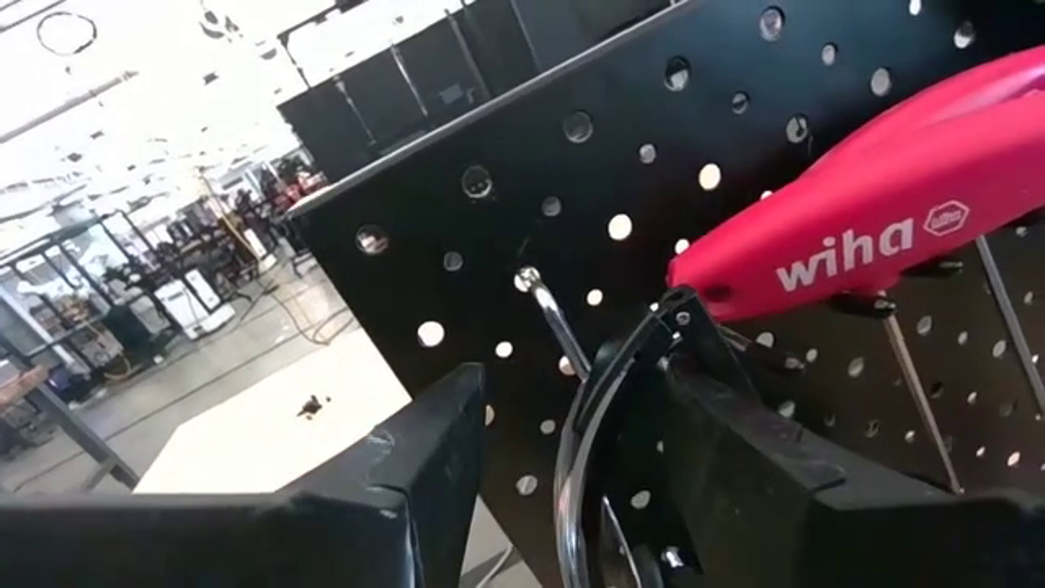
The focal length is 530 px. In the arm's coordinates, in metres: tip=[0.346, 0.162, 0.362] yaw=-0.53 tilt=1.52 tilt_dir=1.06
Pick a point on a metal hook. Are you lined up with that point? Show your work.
Metal hook: pixel (557, 319)
Where the gripper would land if lowered straight down: (586, 413)
Error right in the picture ≈ 0.000 m
Error up in the picture ≈ 0.024 m
Picture right, in the arm's axes = (cos(yaw), sin(yaw)) = (cos(-0.53), sin(-0.53)) = (0.863, -0.506)
Picture up, in the arm's axes = (-sin(yaw), cos(yaw)) = (0.506, 0.863)
Move = error right · picture right + error up · picture up = 0.000 · (0.863, -0.506) + 0.024 · (0.506, 0.863) = (0.012, 0.021) m
New position = tip + move = (0.346, 0.162) + (0.012, 0.021) = (0.358, 0.183) m
Length of the move = √(0.012² + 0.021²) = 0.024 m
Lined up (within 0.02 m)? 0.024 ≥ 0.02, so no
